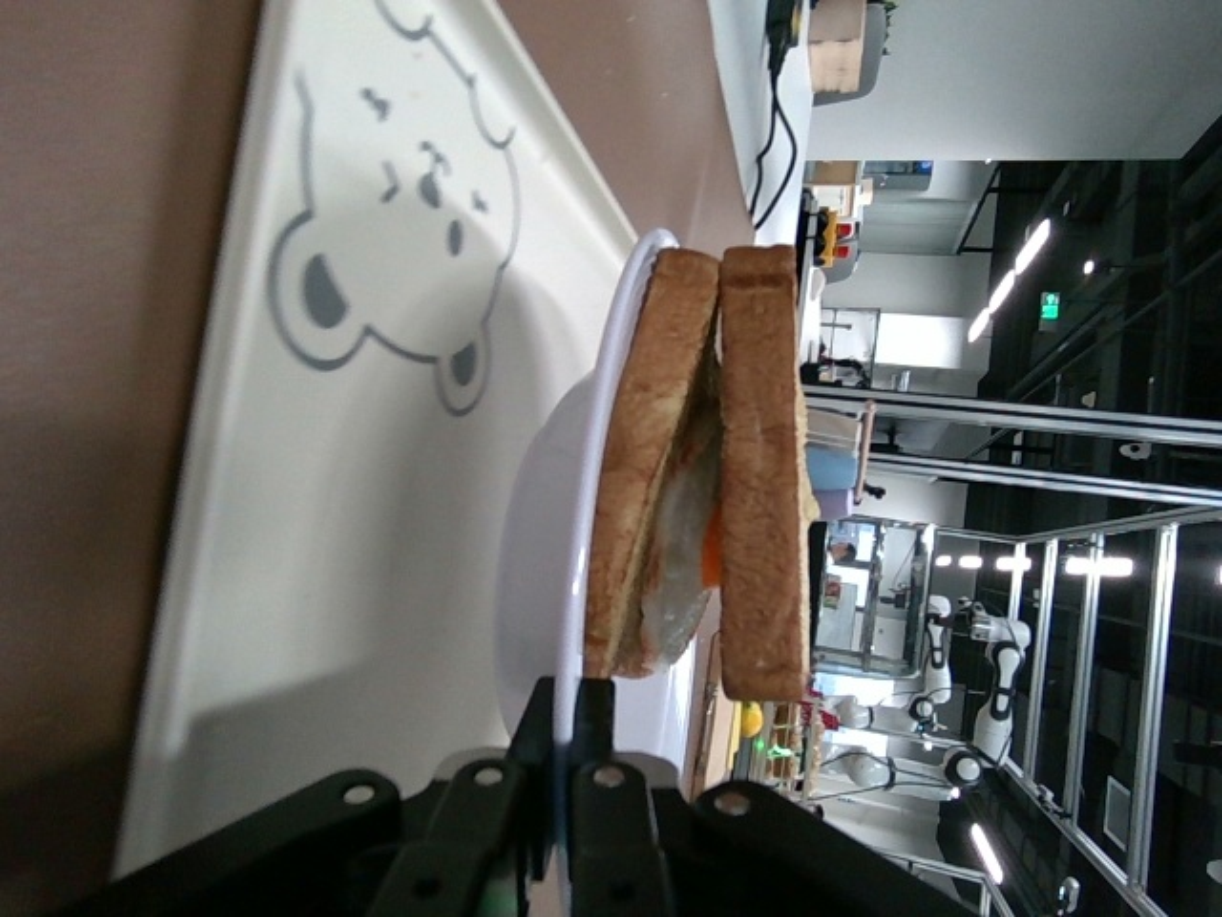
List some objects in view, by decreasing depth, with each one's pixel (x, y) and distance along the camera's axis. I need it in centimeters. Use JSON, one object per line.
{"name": "white bear tray", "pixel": [421, 256], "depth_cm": 20.6}
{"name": "sandwich", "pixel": [703, 488], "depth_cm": 19.4}

